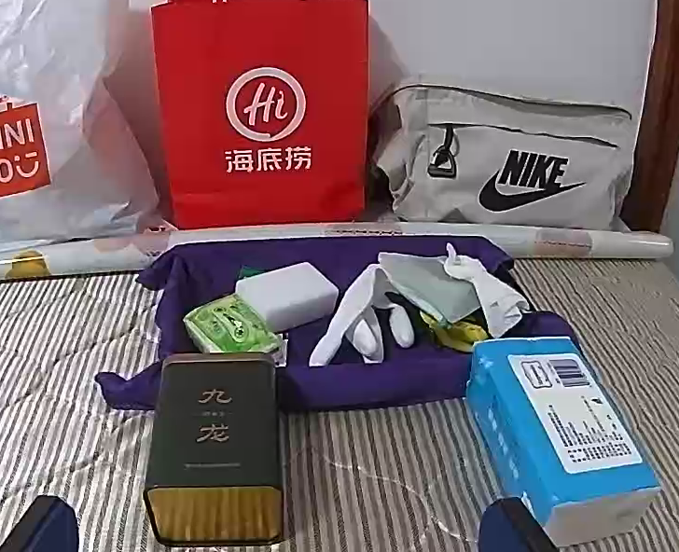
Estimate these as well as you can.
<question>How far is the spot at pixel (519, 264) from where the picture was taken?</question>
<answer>About 659 millimeters.</answer>
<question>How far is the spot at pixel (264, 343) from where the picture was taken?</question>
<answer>About 449 millimeters.</answer>
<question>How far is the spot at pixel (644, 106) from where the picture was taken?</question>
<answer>About 811 millimeters.</answer>
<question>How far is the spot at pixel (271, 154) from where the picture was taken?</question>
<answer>About 633 millimeters.</answer>
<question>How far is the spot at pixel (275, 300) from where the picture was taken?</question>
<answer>About 489 millimeters.</answer>
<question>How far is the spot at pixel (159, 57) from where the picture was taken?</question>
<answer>About 556 millimeters.</answer>
